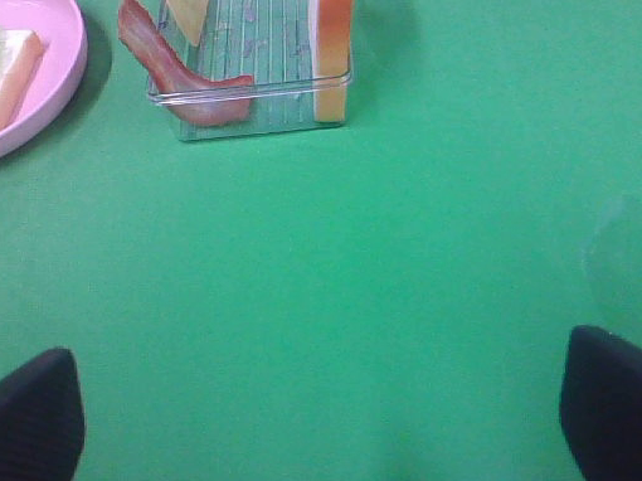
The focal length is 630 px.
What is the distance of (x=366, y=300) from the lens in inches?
14.13

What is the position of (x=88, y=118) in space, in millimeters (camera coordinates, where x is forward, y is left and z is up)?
(452, 168, 88)

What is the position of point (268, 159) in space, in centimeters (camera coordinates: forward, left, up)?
(41.9, 3.5, 5.5)

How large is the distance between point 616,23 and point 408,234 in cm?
23.5

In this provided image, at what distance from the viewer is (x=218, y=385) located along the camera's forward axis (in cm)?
34.1

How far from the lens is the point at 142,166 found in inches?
16.72

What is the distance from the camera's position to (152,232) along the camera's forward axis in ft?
1.300

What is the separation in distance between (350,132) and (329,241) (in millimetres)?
87

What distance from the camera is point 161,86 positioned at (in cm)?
39.8

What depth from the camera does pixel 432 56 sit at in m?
0.456

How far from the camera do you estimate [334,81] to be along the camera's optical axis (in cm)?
39.2

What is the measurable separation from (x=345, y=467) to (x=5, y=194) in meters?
0.287

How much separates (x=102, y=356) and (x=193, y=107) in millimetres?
167

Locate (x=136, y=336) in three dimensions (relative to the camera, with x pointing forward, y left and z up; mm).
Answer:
(360, 105, -55)

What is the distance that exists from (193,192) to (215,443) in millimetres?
163

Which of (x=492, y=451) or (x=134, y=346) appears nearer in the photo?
(x=492, y=451)

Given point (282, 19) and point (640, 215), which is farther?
point (282, 19)

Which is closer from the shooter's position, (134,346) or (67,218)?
(134,346)

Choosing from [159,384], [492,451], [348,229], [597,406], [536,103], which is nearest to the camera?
[597,406]

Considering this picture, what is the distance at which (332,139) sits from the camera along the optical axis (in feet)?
1.390

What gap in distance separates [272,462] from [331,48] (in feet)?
0.766

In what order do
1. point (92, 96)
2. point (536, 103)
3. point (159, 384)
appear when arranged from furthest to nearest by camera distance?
point (92, 96) > point (536, 103) > point (159, 384)

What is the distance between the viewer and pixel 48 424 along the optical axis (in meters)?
0.106
